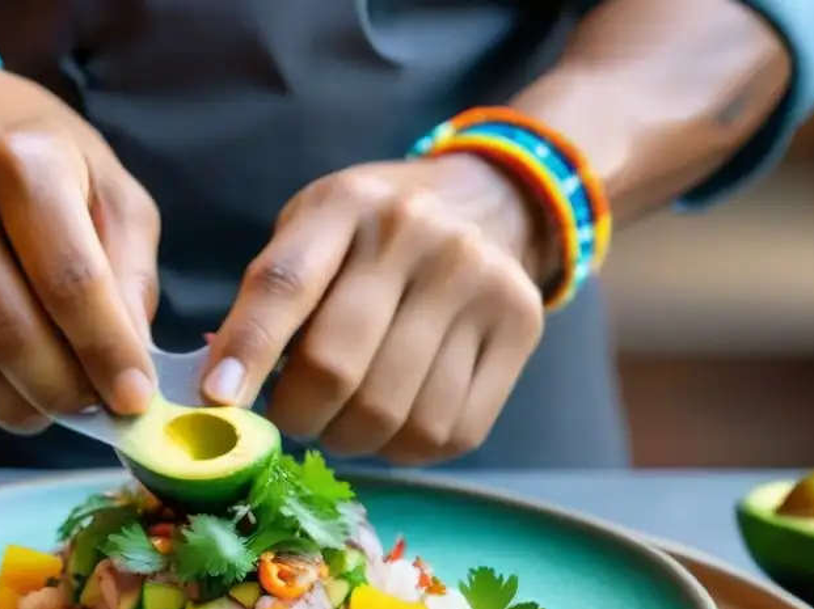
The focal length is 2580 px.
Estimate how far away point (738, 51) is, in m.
0.943
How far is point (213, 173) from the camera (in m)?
0.953
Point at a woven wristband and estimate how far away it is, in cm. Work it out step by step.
Position in the image: (542, 181)
Edge pixels: (471, 111), (603, 259)
Span in pixels = √((603 − 471)² + (259 − 111)²) = 198 px
Real span ≈ 6.4 cm
Depth = focal length × real span / span in pixels = 2580 × 6.4 / 198 = 83.4 cm
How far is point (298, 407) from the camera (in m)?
0.778
